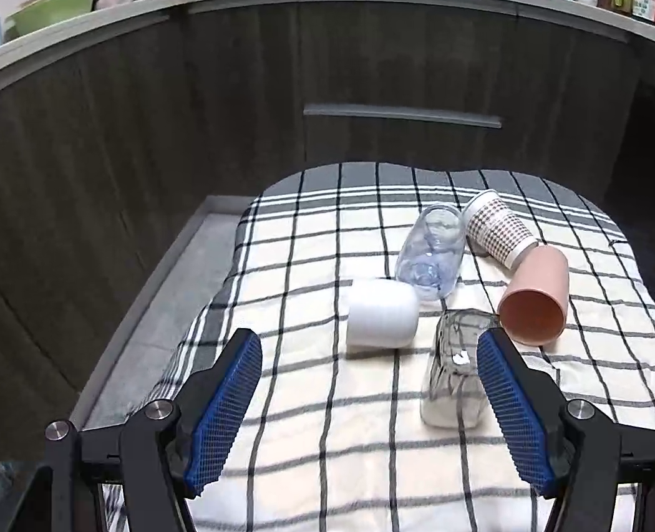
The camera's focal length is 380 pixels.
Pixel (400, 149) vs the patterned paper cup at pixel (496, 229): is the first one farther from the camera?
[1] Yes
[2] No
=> 1
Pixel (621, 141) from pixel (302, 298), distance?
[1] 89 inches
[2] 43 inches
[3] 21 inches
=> 2
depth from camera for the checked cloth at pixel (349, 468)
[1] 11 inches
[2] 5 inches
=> 1
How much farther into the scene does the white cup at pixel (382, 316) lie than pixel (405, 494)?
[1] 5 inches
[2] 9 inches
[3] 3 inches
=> 3
